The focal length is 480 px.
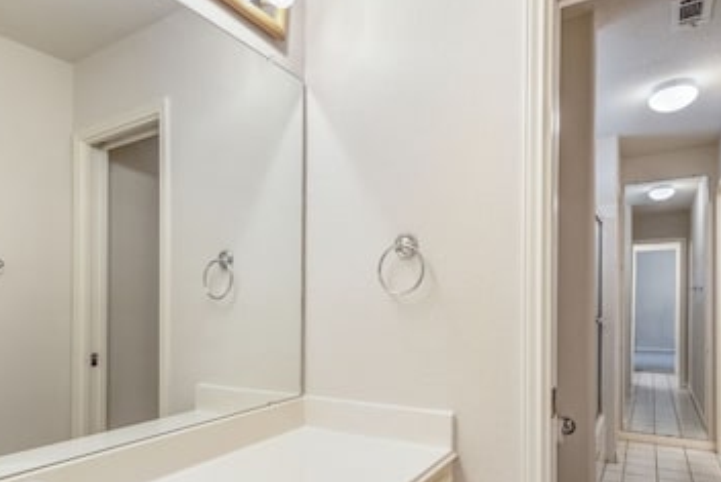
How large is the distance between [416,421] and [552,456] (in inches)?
14.5

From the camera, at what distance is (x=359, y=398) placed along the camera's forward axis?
140 centimetres

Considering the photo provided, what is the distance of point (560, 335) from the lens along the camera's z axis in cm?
197

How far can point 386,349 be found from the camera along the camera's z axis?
1376mm

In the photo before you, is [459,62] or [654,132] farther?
[654,132]

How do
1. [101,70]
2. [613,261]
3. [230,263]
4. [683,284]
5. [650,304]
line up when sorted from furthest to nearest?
1. [650,304]
2. [683,284]
3. [613,261]
4. [230,263]
5. [101,70]

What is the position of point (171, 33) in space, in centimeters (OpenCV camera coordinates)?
(-46, -50, 135)

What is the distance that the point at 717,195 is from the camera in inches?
143

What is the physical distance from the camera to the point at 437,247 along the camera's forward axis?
4.35 feet

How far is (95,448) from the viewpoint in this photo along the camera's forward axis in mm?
1010

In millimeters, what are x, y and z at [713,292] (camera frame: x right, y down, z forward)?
(2848, 428, 3576)

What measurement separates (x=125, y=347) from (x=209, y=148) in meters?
0.61

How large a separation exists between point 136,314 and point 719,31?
2800 mm

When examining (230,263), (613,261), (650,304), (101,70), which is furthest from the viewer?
(650,304)

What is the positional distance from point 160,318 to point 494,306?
34.7 inches

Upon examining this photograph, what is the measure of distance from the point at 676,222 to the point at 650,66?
4559mm

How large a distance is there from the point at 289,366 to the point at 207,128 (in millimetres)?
744

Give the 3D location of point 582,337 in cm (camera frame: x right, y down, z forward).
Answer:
(96, 42, 192)

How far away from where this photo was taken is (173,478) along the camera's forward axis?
3.59 ft

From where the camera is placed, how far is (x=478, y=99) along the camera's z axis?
1.32 meters

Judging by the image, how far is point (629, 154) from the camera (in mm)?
4222

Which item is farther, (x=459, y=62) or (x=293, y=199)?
(x=293, y=199)

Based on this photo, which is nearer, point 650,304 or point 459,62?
point 459,62
